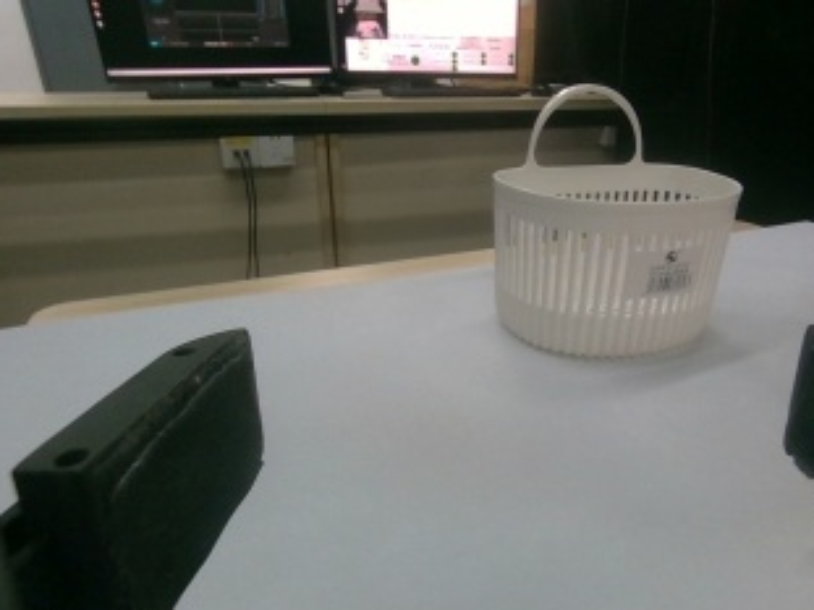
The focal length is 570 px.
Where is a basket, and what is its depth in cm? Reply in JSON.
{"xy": [613, 231], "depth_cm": 31.2}
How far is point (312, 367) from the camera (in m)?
0.34
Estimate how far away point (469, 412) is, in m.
0.30
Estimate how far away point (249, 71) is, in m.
1.63
